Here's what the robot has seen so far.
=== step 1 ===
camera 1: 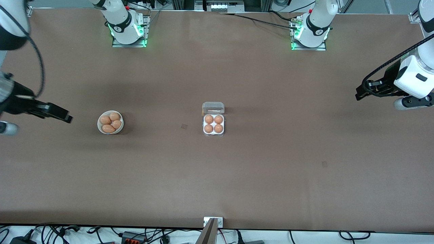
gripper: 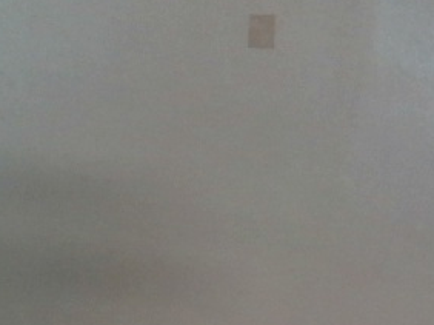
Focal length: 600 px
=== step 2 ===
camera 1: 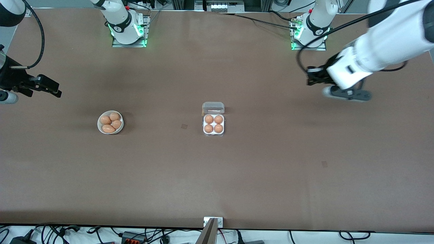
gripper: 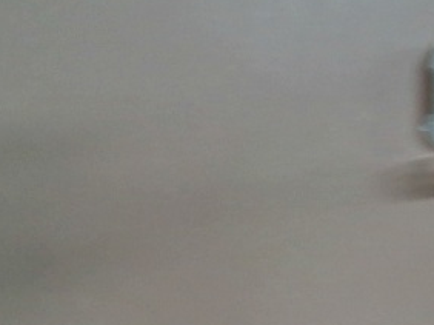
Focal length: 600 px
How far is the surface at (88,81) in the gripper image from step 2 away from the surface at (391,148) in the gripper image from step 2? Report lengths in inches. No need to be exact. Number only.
11
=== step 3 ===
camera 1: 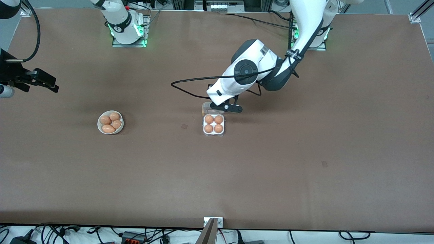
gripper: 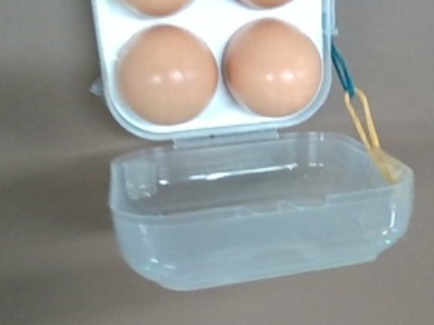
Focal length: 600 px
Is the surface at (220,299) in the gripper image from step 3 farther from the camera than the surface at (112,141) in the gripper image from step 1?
no
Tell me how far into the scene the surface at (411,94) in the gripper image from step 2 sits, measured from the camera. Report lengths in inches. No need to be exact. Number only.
22
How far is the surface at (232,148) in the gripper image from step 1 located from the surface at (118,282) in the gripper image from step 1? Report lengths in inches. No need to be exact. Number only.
7
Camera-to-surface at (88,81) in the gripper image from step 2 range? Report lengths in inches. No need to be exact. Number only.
20
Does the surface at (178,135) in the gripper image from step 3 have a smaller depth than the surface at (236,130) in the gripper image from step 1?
yes
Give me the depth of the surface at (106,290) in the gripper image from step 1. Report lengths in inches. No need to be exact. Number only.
23
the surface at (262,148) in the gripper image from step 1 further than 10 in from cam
yes
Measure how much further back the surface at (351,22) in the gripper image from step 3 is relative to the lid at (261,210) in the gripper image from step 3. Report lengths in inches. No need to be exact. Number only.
5
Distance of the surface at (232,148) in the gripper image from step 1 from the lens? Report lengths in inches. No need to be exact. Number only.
22
